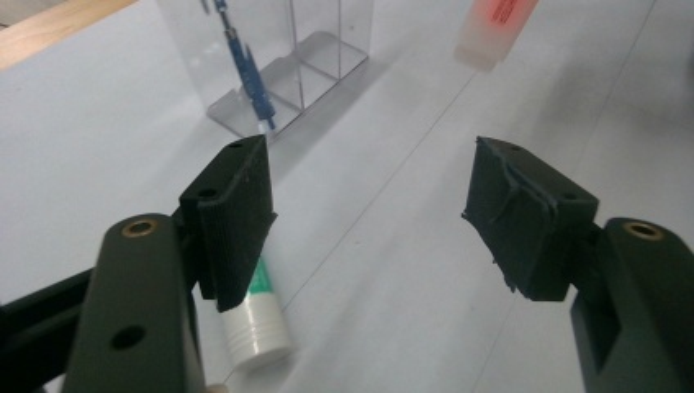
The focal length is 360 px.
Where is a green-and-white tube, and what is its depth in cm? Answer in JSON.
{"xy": [254, 326], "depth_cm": 14.9}
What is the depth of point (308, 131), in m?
0.244
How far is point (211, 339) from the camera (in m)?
0.169
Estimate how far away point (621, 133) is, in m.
0.247
